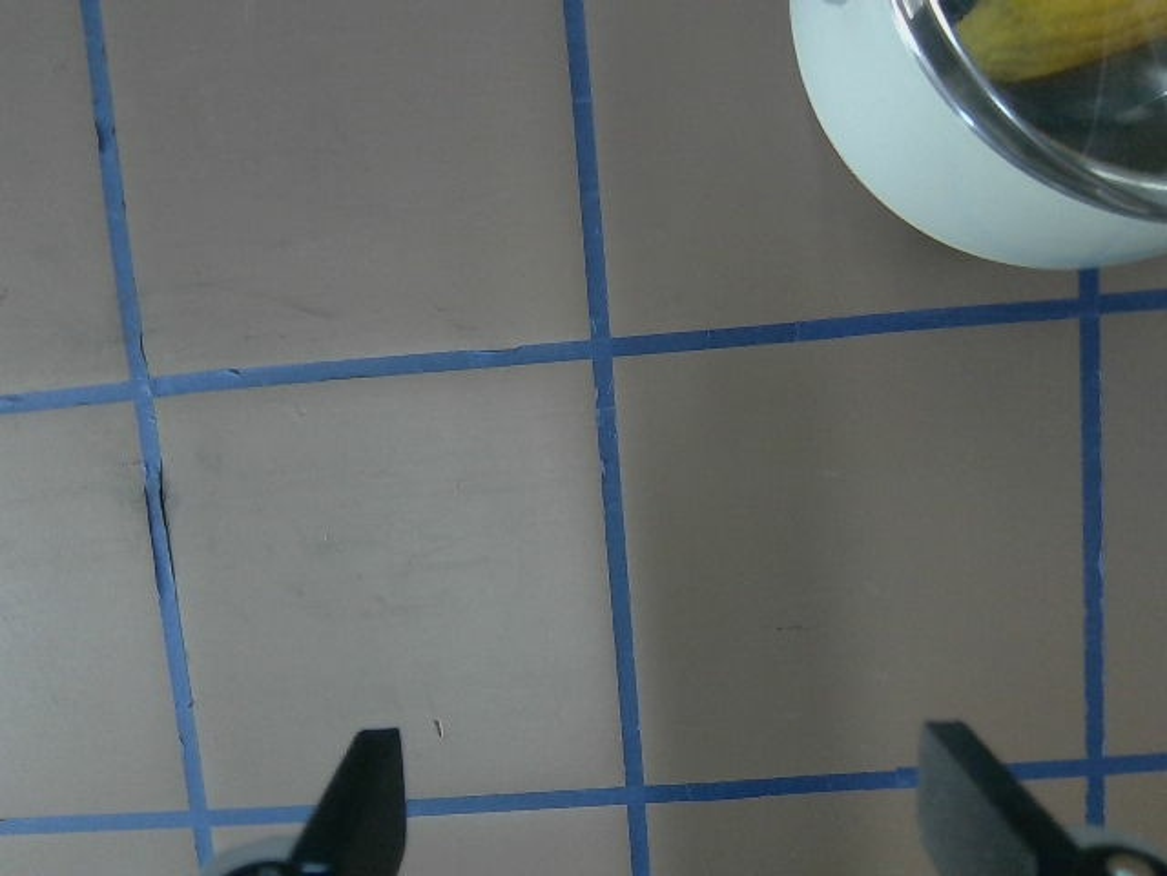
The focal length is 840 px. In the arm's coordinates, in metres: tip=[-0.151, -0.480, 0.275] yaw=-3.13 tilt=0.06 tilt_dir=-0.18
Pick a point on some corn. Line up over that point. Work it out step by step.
Corn: at (1018, 41)
Going straight down, the gripper lands at: (642, 502)
Offset right in the picture ~ 0.148 m
Offset up in the picture ~ 0.195 m
Picture right, in the arm's axes = (cos(yaw), sin(yaw)) = (cos(-3.13), sin(-3.13)) = (-1.000, -0.012)
Picture up, in the arm's axes = (-sin(yaw), cos(yaw)) = (0.012, -1.000)
Move = offset right * picture right + offset up * picture up = 0.148 * (-1.000, -0.012) + 0.195 * (0.012, -1.000) = (-0.146, -0.197) m
New position = tip + move = (-0.151, -0.480) + (-0.146, -0.197) = (-0.297, -0.677) m
Distance to move = sqrt((-0.146)**2 + (-0.197)**2) = 0.245 m
Lined up before moving (within 0.02 m)? 0.245 >= 0.02, so no
